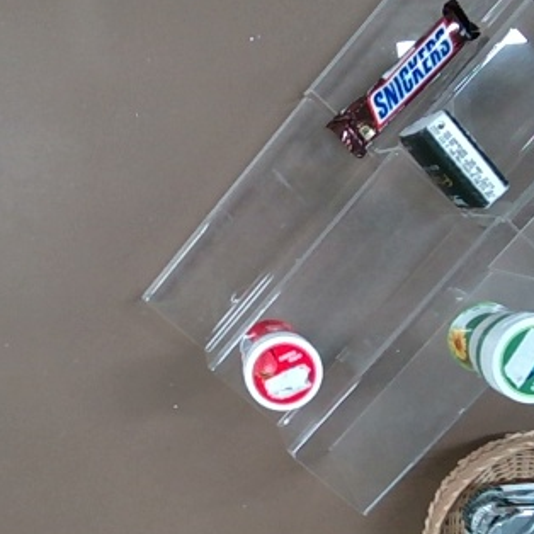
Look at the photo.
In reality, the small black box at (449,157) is 0.039 m wide.
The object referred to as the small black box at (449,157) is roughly 0.071 m long.
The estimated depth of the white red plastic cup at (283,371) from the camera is 0.412 m.
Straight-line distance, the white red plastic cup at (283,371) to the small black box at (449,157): 0.175 m.
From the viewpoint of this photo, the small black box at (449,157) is 0.431 m away.
